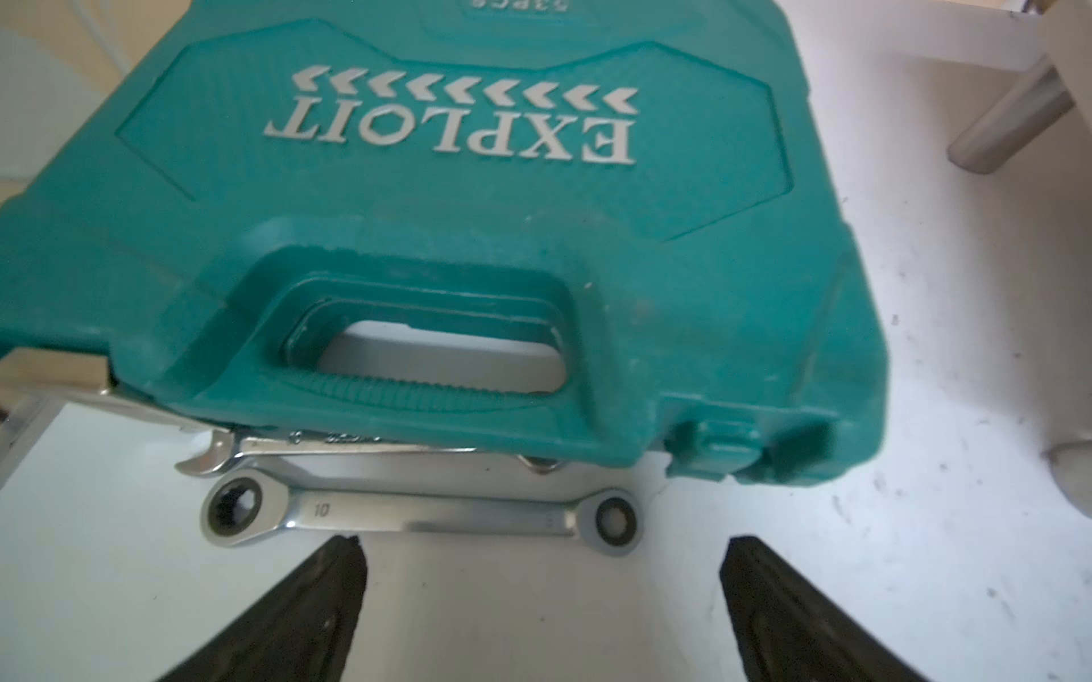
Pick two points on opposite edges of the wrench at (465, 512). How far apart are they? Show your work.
Real size ≈ 14.0 cm
Opposite edges: (202, 506), (640, 517)
Size in pixels = √((640 − 202)² + (517 − 506)²) = 438 px
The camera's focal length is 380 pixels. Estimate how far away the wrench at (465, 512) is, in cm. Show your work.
Distance = focal length × real size ÷ size in pixels = 380 × 14.0 ÷ 438 = 12.1 cm
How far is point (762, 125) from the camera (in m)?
0.12
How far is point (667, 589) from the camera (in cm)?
11.9
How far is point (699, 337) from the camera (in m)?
0.09
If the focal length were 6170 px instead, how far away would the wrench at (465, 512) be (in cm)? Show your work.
Distance = focal length × real size ÷ size in pixels = 6170 × 14.0 ÷ 438 = 197.2 cm
